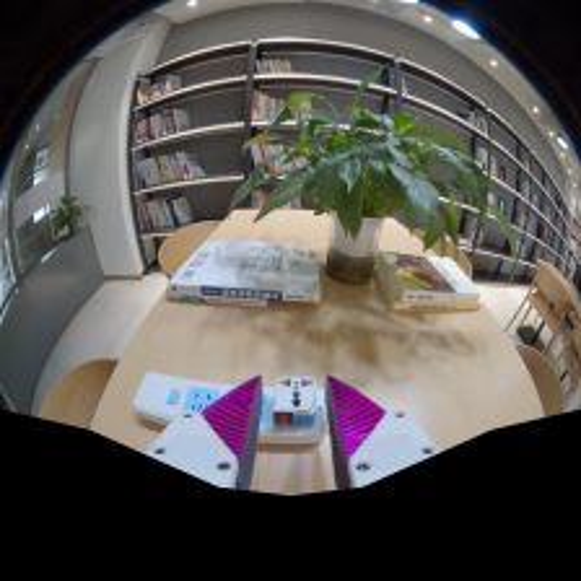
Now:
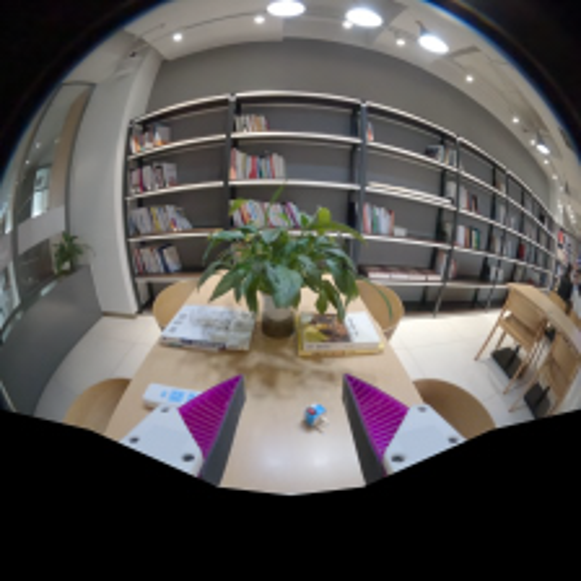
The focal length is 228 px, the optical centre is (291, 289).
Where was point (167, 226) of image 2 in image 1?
[177, 175]
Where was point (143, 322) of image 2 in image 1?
[150, 283]
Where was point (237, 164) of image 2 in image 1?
[259, 106]
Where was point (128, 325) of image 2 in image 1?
[133, 287]
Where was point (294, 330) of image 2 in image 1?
[373, 275]
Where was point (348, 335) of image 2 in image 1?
[448, 284]
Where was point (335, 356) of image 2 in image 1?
[437, 312]
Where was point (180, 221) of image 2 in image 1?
[192, 169]
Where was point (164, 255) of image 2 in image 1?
[174, 207]
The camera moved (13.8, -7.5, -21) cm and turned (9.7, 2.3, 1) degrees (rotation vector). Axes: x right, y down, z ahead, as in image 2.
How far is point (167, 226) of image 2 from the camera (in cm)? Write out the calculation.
Same point in image 1: (177, 175)
Lens distortion: too large to triangulate
Estimated depth ≈ 183.4 cm
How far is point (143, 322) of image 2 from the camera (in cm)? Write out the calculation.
Same point in image 1: (150, 283)
Lens distortion: too large to triangulate
Estimated depth ≈ 193.5 cm
